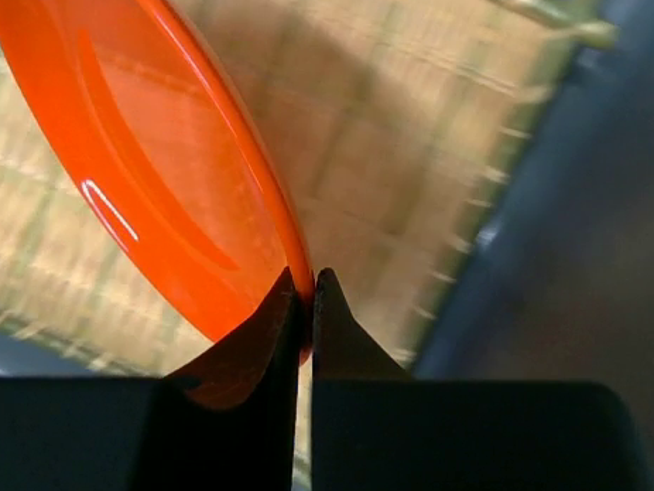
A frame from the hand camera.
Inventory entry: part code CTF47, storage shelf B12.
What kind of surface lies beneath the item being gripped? It is a tan woven mat with a stitched edge, resting on a dark surface.
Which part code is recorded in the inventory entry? Part code CTF47
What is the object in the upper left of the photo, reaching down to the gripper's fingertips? It is a shiny orange dish that looks like a plate or shallow bowl.
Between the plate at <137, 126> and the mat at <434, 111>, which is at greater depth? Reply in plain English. Between the plate at <137, 126> and the mat at <434, 111>, the one lying at greater depth is the mat.
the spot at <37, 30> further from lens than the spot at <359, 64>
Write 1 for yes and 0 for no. 0
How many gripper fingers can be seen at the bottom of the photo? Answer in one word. Two
